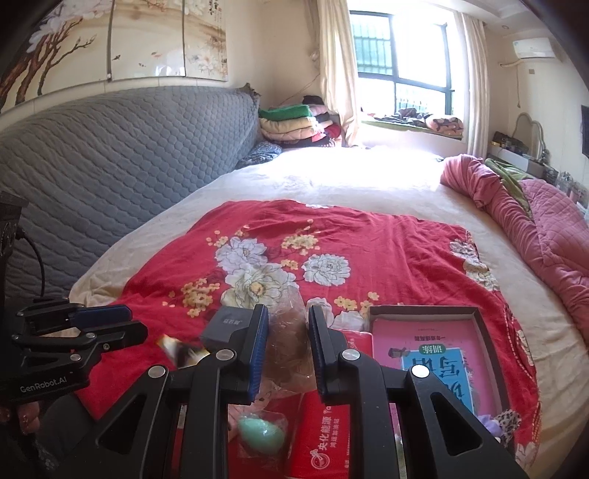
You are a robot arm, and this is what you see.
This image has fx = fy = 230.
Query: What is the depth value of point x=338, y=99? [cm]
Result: 213.9 cm
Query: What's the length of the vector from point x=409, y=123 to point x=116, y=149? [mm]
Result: 3110 mm
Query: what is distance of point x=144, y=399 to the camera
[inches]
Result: 2.0 in
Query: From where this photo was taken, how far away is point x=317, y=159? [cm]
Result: 136.0 cm
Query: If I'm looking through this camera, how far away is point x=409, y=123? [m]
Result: 2.339 m
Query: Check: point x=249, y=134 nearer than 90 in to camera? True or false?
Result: True
